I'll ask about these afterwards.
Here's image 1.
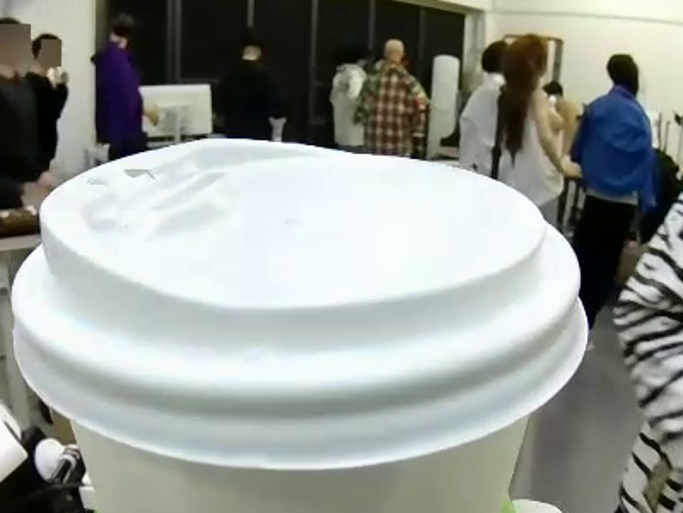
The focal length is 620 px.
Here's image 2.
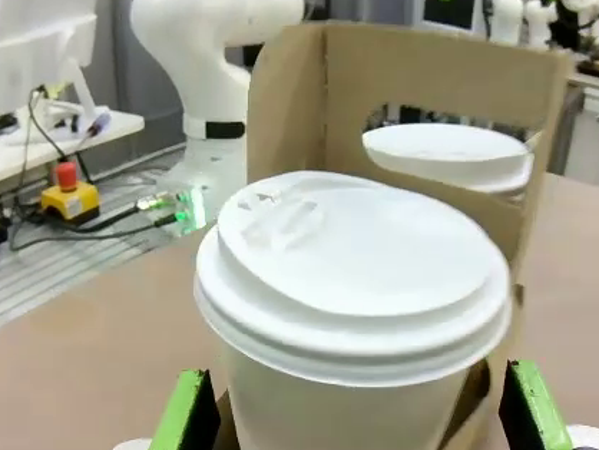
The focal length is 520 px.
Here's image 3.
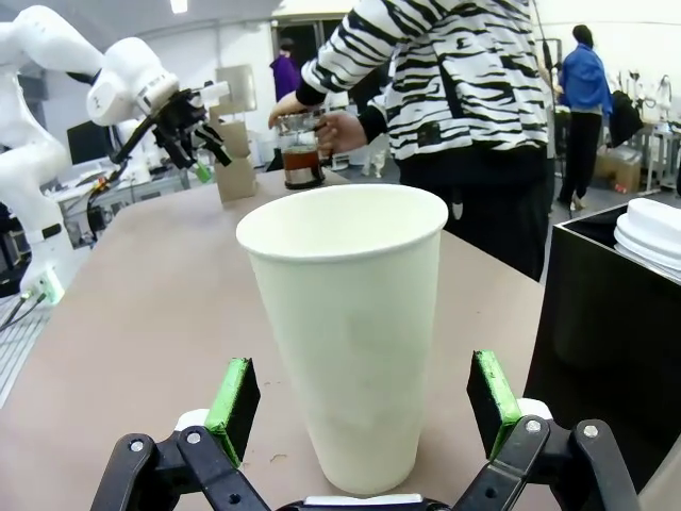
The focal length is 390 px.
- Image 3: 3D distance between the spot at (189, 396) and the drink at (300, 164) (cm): 67
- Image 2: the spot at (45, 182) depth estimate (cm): 91
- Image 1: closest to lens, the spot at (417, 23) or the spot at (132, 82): spot at (132, 82)
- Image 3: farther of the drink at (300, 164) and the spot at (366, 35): drink at (300, 164)
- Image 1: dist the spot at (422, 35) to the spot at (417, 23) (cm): 18
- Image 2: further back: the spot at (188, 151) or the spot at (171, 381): spot at (188, 151)
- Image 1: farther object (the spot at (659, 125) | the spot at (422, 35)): spot at (422, 35)
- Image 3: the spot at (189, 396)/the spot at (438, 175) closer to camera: spot at (189, 396)
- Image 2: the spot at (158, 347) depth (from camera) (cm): 36
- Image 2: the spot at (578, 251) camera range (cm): 49
